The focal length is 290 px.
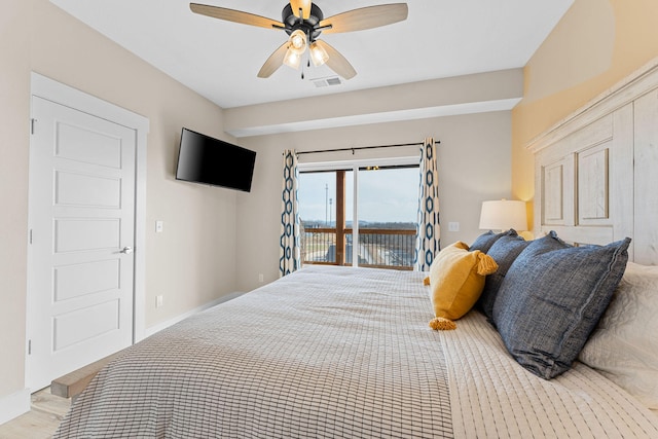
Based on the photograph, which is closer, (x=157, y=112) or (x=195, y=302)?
(x=157, y=112)

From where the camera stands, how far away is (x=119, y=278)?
2.62 metres

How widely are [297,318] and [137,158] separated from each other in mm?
2408

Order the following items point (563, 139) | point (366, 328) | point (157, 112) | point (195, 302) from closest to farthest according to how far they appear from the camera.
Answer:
point (366, 328) → point (563, 139) → point (157, 112) → point (195, 302)

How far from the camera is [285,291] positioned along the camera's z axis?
179 centimetres

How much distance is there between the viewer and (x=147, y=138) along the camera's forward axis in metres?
2.84

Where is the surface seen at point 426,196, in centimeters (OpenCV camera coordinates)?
(113, -26, 338)

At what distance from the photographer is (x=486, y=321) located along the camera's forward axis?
4.19ft

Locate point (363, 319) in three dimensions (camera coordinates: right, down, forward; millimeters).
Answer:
(156, 453, 1322)

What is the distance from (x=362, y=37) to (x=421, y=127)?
4.69 ft

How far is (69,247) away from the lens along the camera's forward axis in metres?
2.21

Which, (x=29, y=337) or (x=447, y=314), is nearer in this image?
(x=447, y=314)

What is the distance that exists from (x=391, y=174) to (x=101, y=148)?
300 centimetres

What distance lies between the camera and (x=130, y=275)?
2.71 metres

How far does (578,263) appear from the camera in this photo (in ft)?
2.98

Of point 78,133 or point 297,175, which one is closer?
point 78,133

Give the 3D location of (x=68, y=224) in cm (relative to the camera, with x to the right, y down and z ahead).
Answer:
(-196, 4, 220)

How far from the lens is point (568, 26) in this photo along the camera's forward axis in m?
2.08

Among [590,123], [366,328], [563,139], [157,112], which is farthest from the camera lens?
[157,112]

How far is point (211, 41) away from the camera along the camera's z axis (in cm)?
247

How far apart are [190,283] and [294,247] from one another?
1.32 metres

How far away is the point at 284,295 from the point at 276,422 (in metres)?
0.95

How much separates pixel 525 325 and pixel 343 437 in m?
0.66
